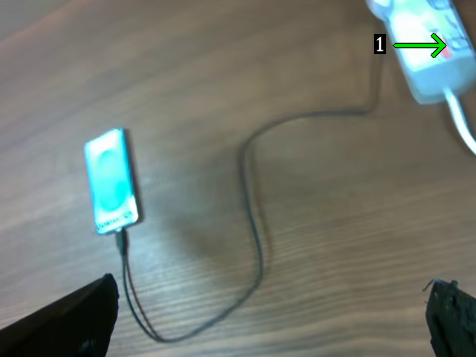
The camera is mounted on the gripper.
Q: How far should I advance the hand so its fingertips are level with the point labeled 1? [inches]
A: 11.6 inches
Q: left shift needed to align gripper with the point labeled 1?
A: no
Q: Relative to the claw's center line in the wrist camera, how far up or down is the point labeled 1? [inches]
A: up 2.3 inches
